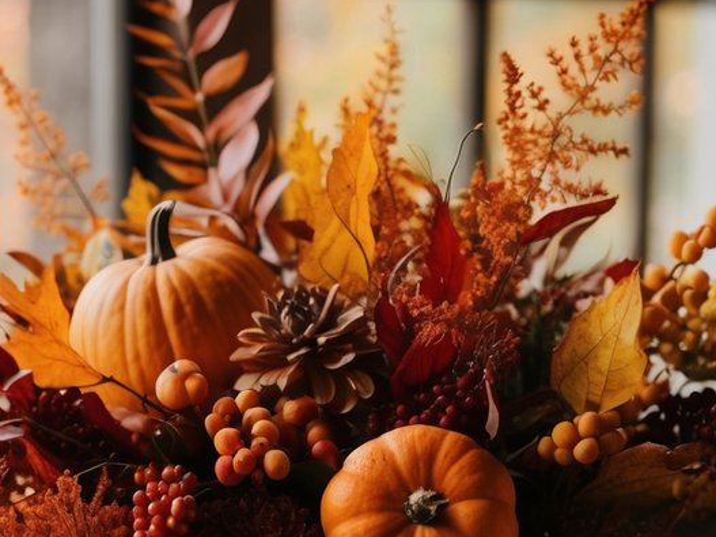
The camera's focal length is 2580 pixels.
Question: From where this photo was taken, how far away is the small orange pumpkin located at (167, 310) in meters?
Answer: The small orange pumpkin located at (167, 310) is at a depth of 1.66 metres.

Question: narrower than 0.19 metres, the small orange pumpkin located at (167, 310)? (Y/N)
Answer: Y.

